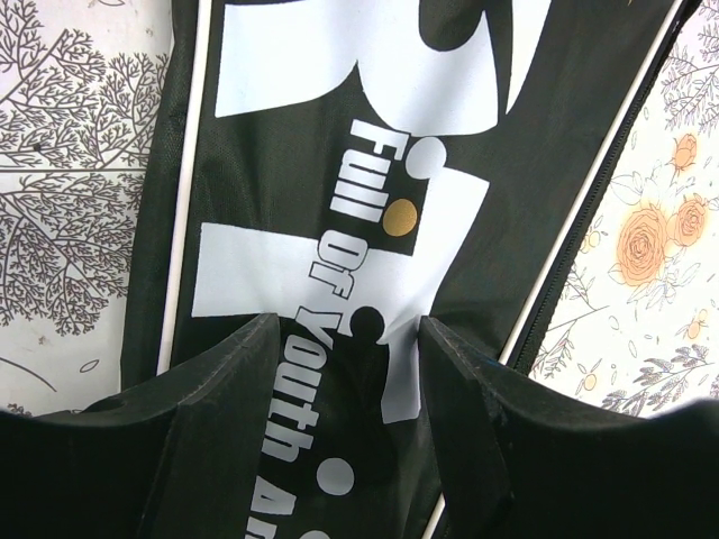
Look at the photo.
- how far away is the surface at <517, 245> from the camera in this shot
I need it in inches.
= 6.4
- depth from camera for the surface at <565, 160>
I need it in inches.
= 6.4
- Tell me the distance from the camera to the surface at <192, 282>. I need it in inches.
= 5.3
